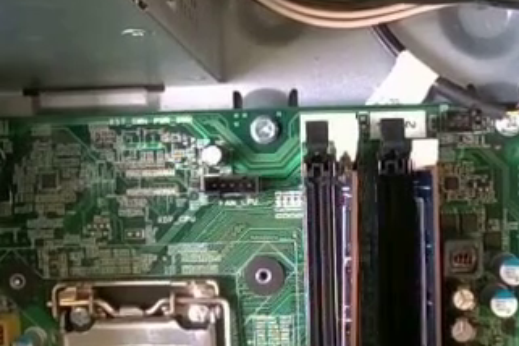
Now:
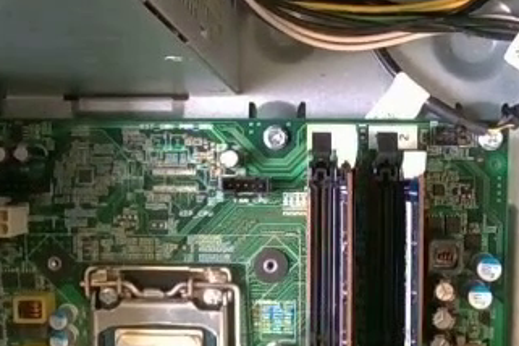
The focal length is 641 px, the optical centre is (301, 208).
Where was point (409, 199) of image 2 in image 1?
[421, 194]
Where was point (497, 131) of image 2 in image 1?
[516, 114]
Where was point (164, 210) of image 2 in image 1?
[140, 217]
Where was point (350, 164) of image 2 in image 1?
[350, 156]
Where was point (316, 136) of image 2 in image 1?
[310, 126]
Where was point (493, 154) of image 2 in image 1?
[513, 140]
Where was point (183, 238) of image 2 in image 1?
[163, 248]
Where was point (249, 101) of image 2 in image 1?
[234, 89]
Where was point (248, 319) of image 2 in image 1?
[240, 337]
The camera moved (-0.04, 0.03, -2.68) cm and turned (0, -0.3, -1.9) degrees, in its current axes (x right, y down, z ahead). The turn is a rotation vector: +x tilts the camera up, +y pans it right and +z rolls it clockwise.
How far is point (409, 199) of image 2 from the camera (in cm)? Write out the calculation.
Match in image 1: (421, 194)
Lens distortion: small
Without the rotation = (421, 194) rotated by (0, 0.3, 1.9) degrees = (425, 198)
Parallax in x = 425 - 409 = 16 px
Pixels from centre = 425 - 301 = 124 px
Depth = (focal length * move right - pixels from centre * move ahead) / parallax = (641 * (-0.04) - 124 * (-2.68)) / 16 = (-25.64 - (-332.32)) / 16 = 306.68 / 16 = 19.2 cm
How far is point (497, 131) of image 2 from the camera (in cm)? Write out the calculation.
Match in image 1: (516, 114)
Lens distortion: small
Without the rotation = (516, 114) rotated by (0, 0.3, 1.9) degrees = (523, 121)
Parallax in x = 523 - 497 = 26 px
Pixels from centre = 523 - 301 = 222 px
Depth = (focal length * move right - pixels from centre * move ahead) / parallax = (641 * (-0.04) - 222 * (-2.68)) / 26 = (-25.64 - (-594.96)) / 26 = 569.32 / 26 = 21.9 cm
